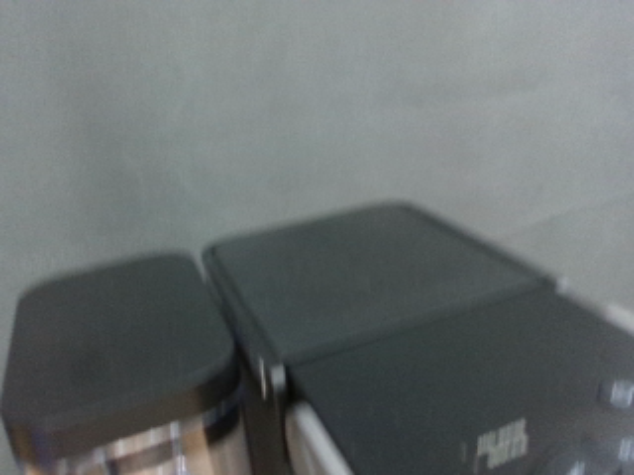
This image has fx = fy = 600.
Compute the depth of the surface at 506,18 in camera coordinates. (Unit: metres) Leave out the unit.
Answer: 0.54
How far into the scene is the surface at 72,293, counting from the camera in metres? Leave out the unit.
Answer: 0.26
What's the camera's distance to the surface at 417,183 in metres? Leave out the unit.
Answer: 0.53
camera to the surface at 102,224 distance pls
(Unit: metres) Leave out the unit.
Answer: 0.42
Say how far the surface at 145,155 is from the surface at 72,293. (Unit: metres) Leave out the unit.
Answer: 0.17
